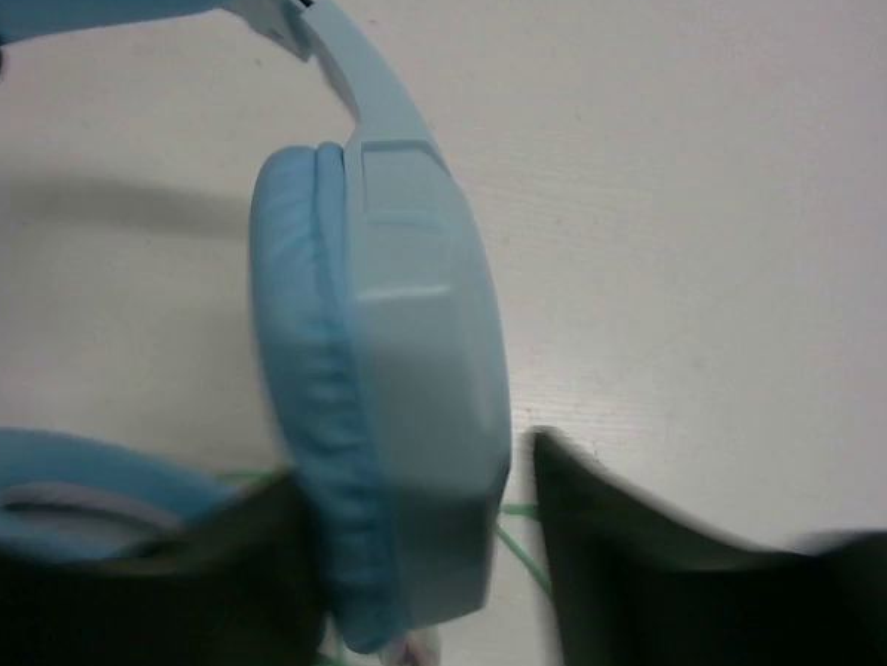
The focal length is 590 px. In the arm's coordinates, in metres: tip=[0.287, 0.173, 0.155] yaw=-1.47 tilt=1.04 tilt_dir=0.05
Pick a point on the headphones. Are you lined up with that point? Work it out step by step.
Headphones: at (376, 324)
Going straight down, the gripper lands at: (433, 440)
Error right in the image ≈ -0.014 m
Error up in the image ≈ 0.018 m
Image right, in the arm's axes = (cos(yaw), sin(yaw)) = (cos(-1.47), sin(-1.47)) = (0.101, -0.995)
Image up, in the arm's axes = (-sin(yaw), cos(yaw)) = (0.995, 0.101)
Move = error right × image right + error up × image up = -0.014 × (0.101, -0.995) + 0.018 × (0.995, 0.101) = (0.016, 0.016) m
Goal = tip + move = (0.287, 0.173) + (0.016, 0.016) = (0.303, 0.189) m
Length of the move = √(0.016² + 0.016²) = 0.023 m
Lined up (within 0.02 m)? 0.023 ≥ 0.02, so no
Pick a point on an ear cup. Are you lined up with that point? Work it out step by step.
Ear cup: at (297, 216)
Going straight down, the gripper lands at: (433, 440)
Error right in the image ≈ -0.029 m
Error up in the image ≈ 0.039 m
Image right, in the arm's axes = (cos(yaw), sin(yaw)) = (cos(-1.47), sin(-1.47)) = (0.101, -0.995)
Image up, in the arm's axes = (-sin(yaw), cos(yaw)) = (0.995, 0.101)
Move = error right × image right + error up × image up = -0.029 × (0.101, -0.995) + 0.039 × (0.995, 0.101) = (0.036, 0.033) m
Goal = tip + move = (0.287, 0.173) + (0.036, 0.033) = (0.323, 0.206) m
Length of the move = √(0.036² + 0.033²) = 0.049 m
Lined up (within 0.02 m)? 0.049 ≥ 0.02, so no
